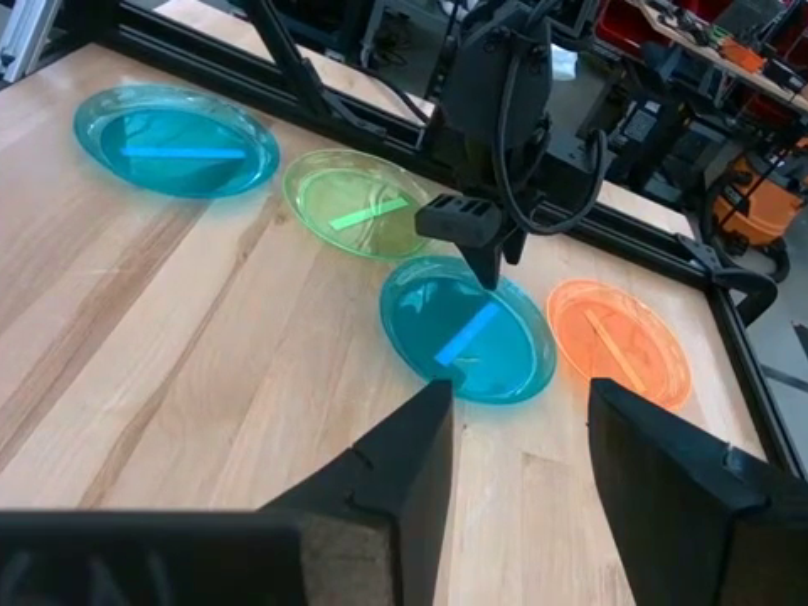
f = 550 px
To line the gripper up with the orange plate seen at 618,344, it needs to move 0.136 m to the right.
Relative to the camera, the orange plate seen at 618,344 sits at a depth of 0.528 m.
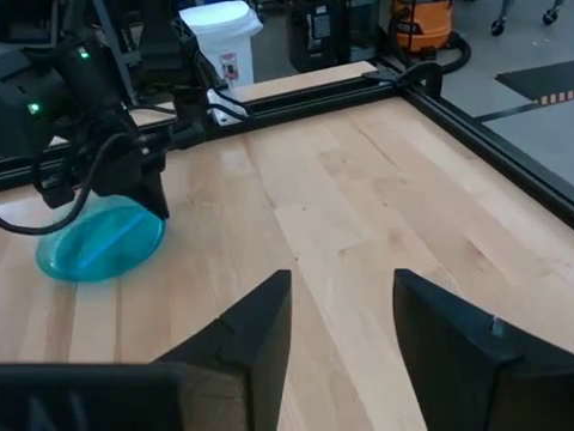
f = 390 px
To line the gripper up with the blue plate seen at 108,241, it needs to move 0.234 m to the left.
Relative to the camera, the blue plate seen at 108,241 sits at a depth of 0.442 m.
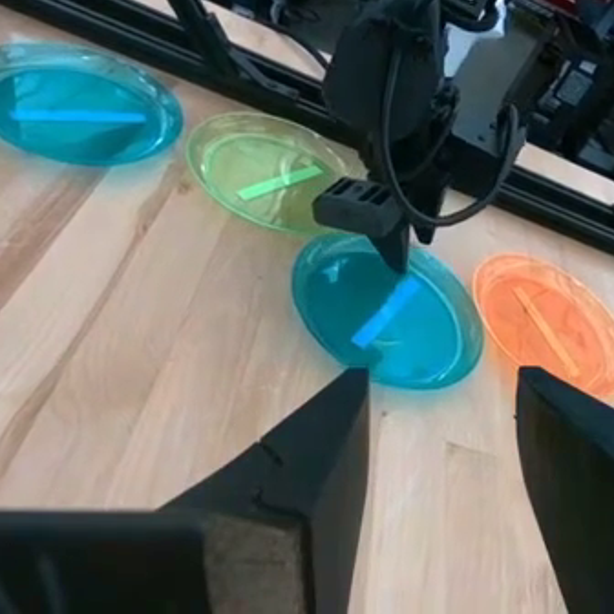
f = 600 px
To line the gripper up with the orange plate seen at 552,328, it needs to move 0.139 m to the right.
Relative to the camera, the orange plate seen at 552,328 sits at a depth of 0.525 m.
